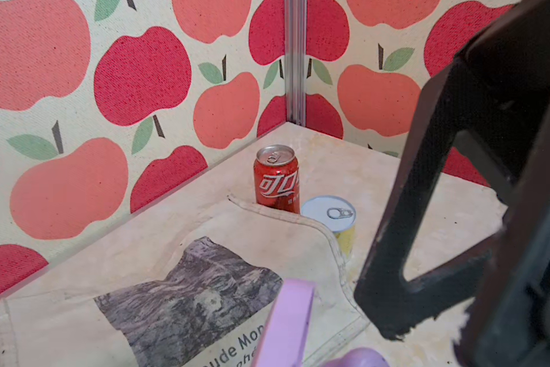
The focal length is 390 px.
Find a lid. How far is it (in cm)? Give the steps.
Location: (326, 208)
Edge pixels: (308, 199), (353, 223)
Size in pixels = sqrt((353 - 308)^2 + (223 - 199)^2) = 51 px
True size ≈ 6.8 cm
Distance = focal length * true size / size in pixels = 390 * 6.8 / 51 = 52.0 cm
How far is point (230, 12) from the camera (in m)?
0.734
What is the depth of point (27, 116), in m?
0.531
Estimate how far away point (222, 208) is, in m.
0.588
